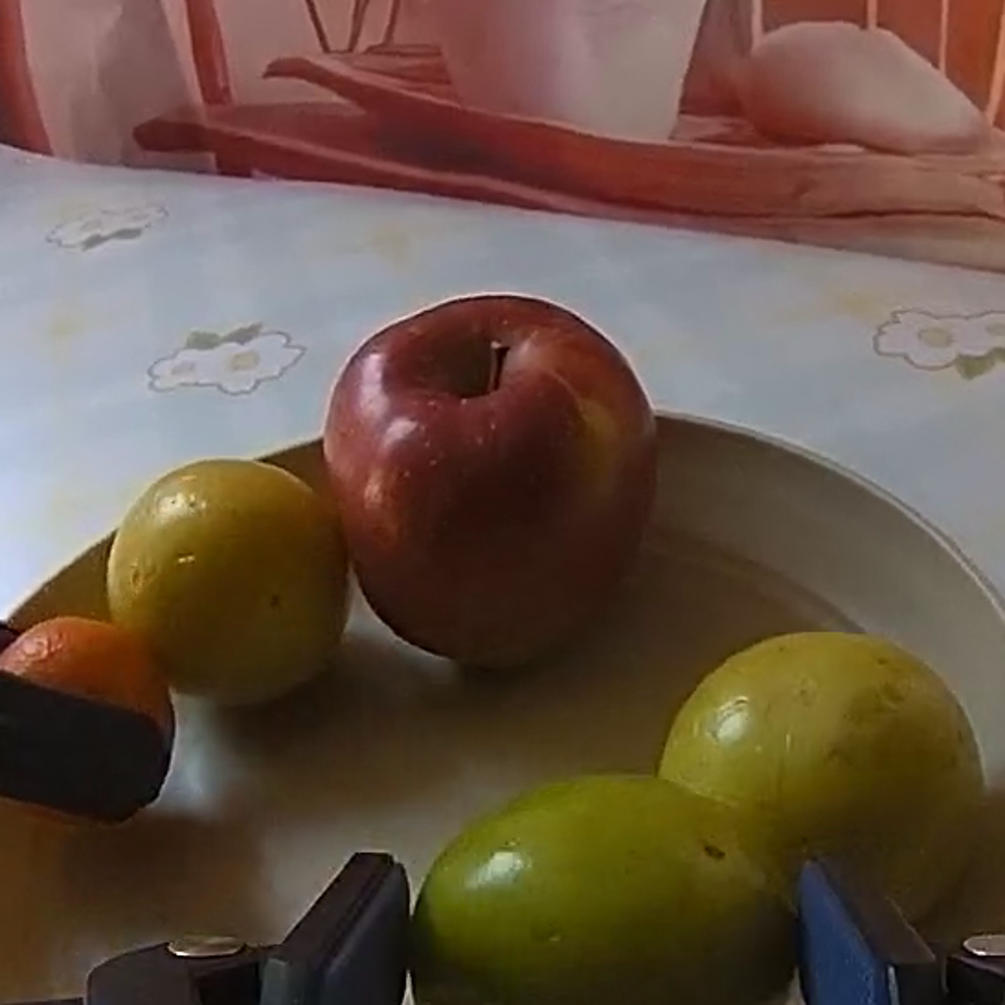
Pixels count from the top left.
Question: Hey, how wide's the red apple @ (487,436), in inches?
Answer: 2.2 in

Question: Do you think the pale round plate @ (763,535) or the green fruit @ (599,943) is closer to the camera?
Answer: the green fruit

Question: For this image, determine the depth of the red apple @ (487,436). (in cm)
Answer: 22.8 cm

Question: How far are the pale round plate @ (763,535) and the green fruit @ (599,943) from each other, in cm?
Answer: 14.5 cm

